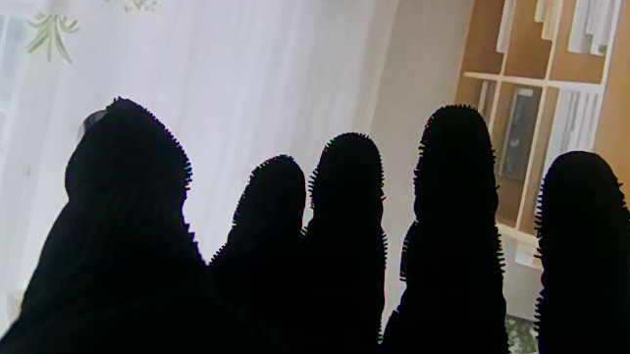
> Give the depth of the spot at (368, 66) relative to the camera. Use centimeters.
46.6cm.
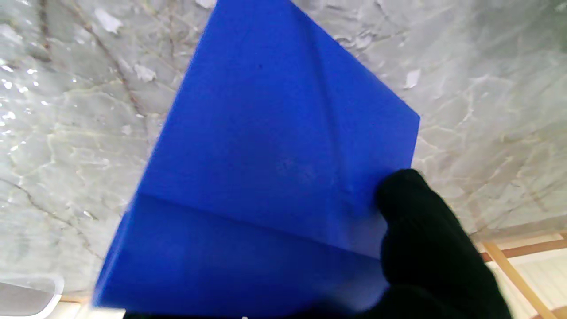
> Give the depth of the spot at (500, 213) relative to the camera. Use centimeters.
22.2cm.
